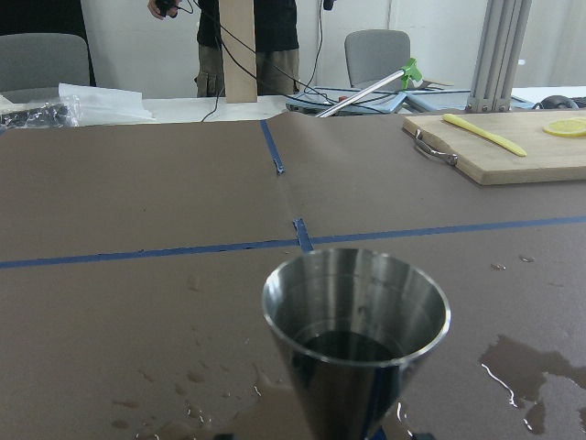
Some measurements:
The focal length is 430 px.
The surface at 210,214 appears at a camera distance of 41.1 cm.
The depth of the surface at 35,174 is 50.1 cm.
The surface at 505,306 sits 28.9 cm from the camera.
